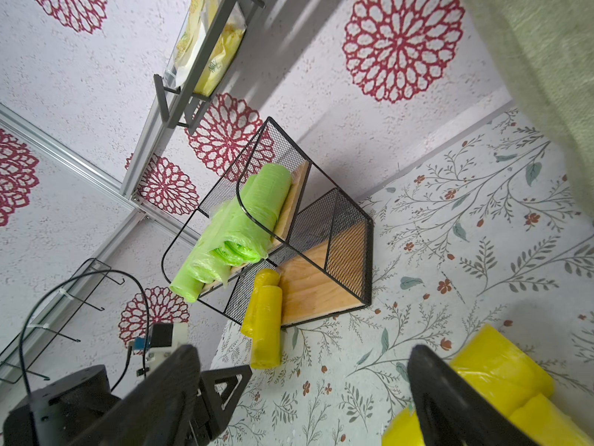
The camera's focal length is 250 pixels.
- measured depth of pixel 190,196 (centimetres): 73.1
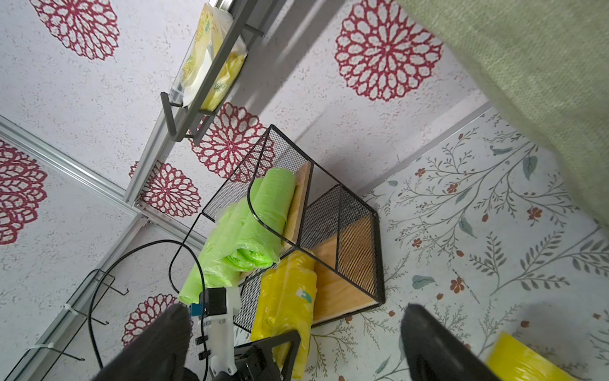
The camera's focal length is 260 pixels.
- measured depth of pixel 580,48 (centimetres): 14.7
